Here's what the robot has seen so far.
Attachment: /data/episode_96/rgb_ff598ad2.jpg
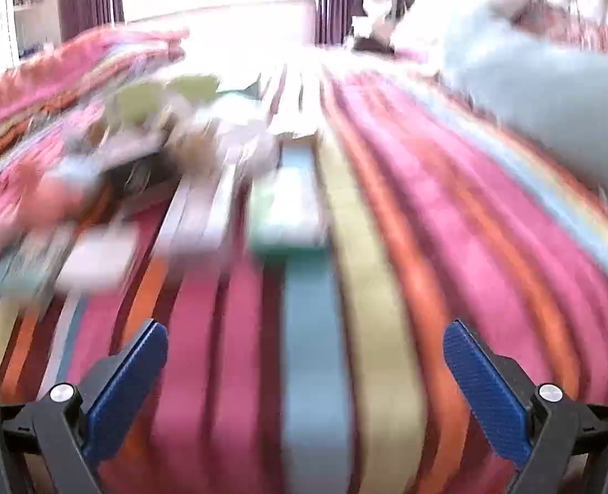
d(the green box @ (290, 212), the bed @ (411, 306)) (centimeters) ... 11.7
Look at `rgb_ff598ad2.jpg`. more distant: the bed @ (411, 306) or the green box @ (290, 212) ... green box
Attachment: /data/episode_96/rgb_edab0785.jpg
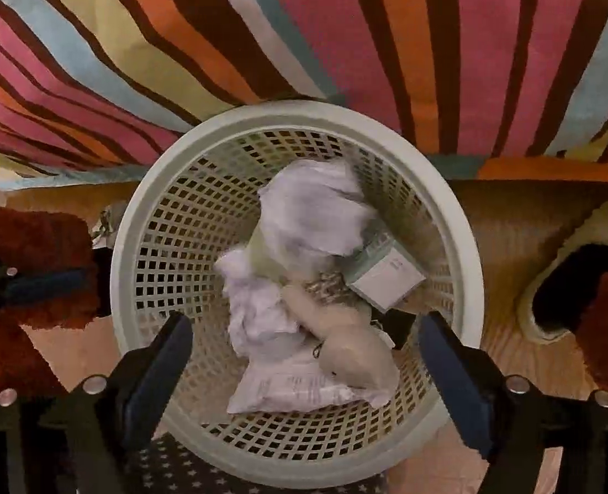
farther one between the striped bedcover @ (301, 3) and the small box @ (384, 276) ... small box
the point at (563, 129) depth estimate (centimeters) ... 15.2
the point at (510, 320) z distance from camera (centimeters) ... 33.6
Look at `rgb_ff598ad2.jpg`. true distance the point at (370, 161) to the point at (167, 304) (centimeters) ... 22.6
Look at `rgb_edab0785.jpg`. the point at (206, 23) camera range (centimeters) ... 11.8
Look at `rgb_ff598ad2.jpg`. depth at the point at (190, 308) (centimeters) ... 18.4
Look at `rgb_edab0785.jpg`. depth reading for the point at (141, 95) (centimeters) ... 17.6
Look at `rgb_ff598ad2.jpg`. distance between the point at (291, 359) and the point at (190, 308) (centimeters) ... 6.5
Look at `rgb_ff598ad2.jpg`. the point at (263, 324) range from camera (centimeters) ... 17.7
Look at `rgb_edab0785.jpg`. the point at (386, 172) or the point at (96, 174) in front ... point at (386, 172)
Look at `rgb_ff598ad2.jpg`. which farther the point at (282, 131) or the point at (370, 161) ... point at (282, 131)
